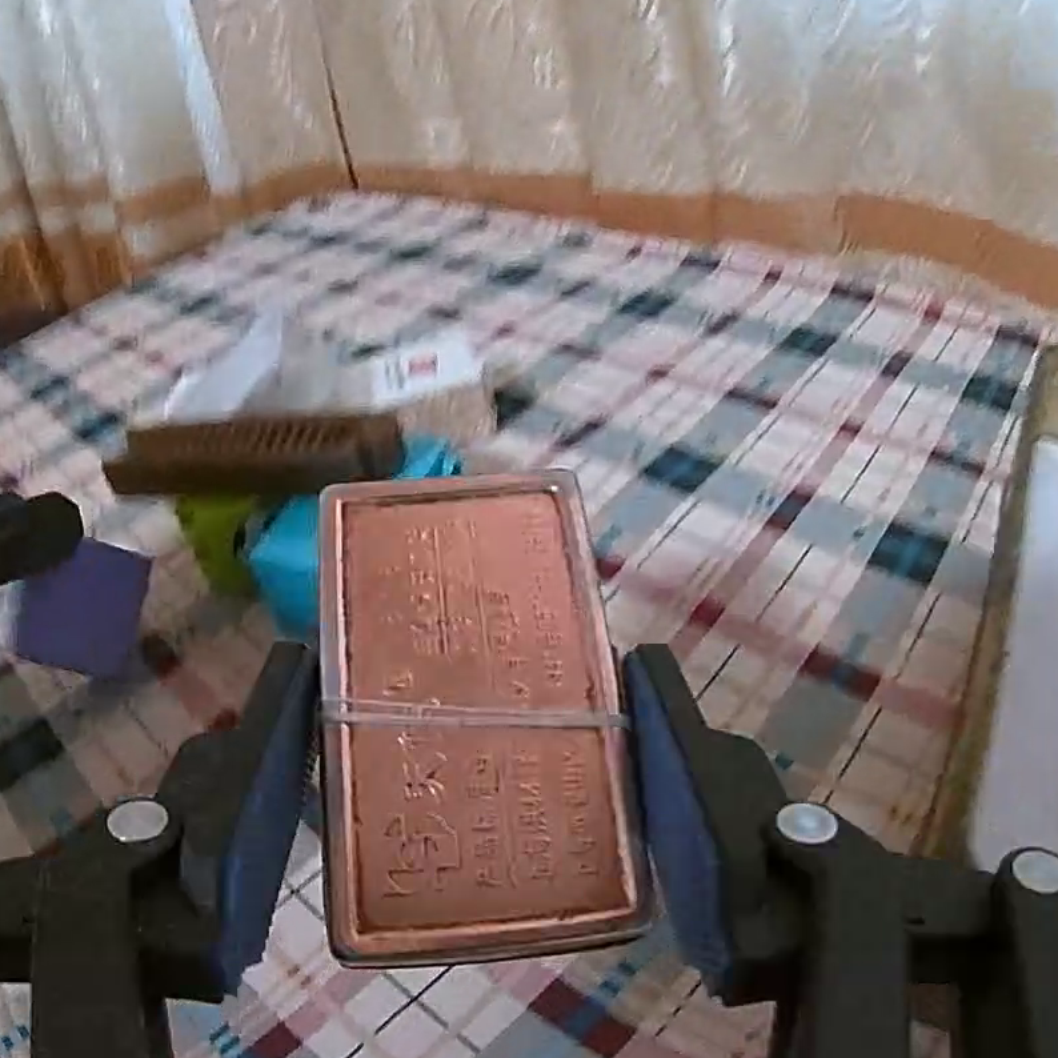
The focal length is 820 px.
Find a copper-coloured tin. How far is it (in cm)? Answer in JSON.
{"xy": [481, 830], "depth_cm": 9.8}
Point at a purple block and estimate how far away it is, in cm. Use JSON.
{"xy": [81, 608], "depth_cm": 21.4}
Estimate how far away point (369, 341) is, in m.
0.400
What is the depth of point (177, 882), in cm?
7.1
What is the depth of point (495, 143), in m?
0.511
